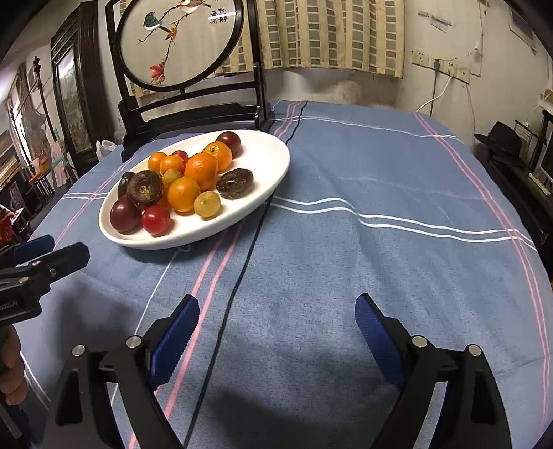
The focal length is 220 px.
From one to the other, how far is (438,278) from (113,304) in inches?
11.72

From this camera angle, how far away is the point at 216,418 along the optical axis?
3.64 inches

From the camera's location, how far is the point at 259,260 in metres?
0.183

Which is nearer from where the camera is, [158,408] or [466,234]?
[158,408]

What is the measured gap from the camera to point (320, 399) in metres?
0.099

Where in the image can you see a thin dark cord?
(242, 273)

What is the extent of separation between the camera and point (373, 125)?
416mm

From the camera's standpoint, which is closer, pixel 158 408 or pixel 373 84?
pixel 158 408

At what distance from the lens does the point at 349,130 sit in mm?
389

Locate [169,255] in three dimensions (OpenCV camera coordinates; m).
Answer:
(-0.104, 0.029, 0.195)

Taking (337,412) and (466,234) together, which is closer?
(337,412)

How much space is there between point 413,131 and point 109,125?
5.775 ft

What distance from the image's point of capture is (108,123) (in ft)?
3.658

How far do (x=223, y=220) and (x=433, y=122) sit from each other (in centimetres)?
59.9

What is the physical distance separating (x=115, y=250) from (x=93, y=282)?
4.9 centimetres

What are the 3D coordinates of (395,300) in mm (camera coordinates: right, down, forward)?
(91, 57, 142)

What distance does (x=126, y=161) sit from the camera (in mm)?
398

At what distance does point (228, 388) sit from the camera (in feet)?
0.357
